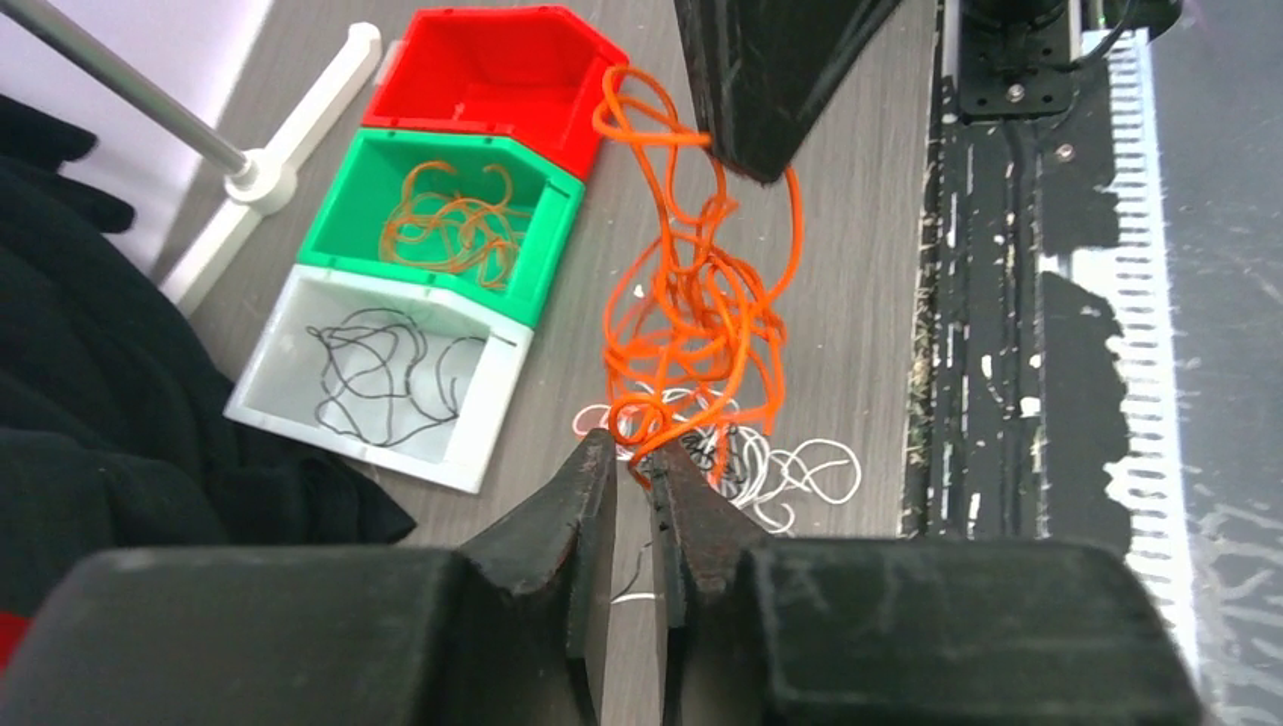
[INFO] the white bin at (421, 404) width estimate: 0.120 m
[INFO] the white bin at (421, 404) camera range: 0.492 m
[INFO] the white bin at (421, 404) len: 0.185 m
